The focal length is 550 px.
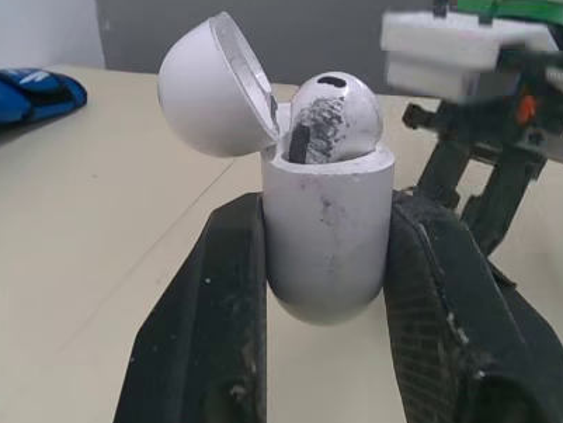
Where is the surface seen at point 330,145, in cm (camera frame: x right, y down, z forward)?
(0.7, -1.0, 8.1)

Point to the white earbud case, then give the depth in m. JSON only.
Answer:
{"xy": [325, 233], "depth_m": 0.081}

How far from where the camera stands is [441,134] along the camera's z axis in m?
0.258

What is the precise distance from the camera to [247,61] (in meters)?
0.082

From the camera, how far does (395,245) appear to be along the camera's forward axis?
8.5 cm

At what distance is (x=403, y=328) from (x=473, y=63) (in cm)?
14.5

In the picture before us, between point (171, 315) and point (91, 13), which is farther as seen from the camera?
point (91, 13)

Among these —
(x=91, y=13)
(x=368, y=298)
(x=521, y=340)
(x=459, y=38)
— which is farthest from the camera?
(x=91, y=13)

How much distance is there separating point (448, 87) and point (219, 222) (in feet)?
0.497

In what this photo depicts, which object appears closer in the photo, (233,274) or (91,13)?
(233,274)

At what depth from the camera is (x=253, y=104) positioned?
81 millimetres

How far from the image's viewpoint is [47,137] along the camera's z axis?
0.587 m

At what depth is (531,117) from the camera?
0.228 m

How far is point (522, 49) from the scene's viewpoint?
205mm

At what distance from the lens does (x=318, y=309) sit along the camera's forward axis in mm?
87

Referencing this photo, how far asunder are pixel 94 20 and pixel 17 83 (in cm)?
34.3

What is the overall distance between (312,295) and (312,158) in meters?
0.021

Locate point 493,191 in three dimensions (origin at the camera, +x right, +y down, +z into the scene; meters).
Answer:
(0.099, -0.009, 0.260)
